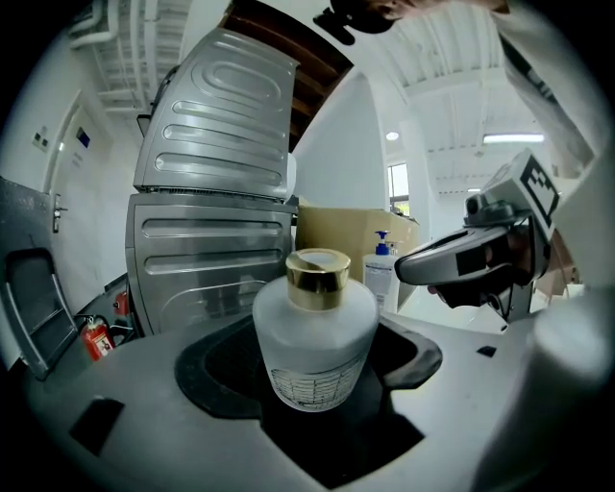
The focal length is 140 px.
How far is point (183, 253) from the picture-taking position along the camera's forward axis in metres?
0.302

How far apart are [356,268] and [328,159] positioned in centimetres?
123.9

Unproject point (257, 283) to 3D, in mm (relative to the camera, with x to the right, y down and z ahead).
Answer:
(-174, 131, 450)

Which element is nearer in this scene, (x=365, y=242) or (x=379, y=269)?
(x=379, y=269)

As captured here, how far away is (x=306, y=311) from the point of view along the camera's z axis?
0.068 m

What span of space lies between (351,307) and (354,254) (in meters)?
0.498

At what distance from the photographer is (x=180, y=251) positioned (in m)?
0.297

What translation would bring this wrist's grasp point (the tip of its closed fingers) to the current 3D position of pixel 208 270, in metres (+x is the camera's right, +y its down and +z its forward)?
(-0.289, 0.019, 0.238)

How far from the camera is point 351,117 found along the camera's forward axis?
1.085 metres

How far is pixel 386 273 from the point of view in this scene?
28.2 cm

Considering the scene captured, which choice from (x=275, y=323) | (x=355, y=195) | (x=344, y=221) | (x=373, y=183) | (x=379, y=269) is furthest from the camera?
(x=355, y=195)

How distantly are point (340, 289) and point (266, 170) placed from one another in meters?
0.481

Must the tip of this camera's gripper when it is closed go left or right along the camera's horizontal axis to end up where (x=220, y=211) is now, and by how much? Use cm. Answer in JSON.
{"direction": "left", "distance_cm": 25.6}

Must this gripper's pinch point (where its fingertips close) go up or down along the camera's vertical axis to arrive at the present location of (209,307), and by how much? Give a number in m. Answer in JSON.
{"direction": "down", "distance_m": 0.132}

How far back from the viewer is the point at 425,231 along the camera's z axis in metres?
1.383

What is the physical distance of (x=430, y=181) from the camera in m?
3.301

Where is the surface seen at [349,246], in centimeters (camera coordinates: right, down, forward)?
(15.6, 0.9, 56.4)

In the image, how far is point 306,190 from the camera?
158.8 cm

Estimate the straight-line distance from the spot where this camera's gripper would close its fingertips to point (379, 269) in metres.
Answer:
0.230

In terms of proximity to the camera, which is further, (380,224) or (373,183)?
(373,183)

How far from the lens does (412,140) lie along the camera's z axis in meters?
1.355

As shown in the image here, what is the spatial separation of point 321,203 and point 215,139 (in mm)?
1184

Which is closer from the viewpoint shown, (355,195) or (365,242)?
(365,242)

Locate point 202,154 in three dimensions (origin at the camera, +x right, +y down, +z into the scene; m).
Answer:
(-0.294, -0.246, 0.303)

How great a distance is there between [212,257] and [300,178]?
1.545 metres

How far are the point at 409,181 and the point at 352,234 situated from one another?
1568mm

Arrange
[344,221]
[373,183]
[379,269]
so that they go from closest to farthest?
[379,269] < [344,221] < [373,183]
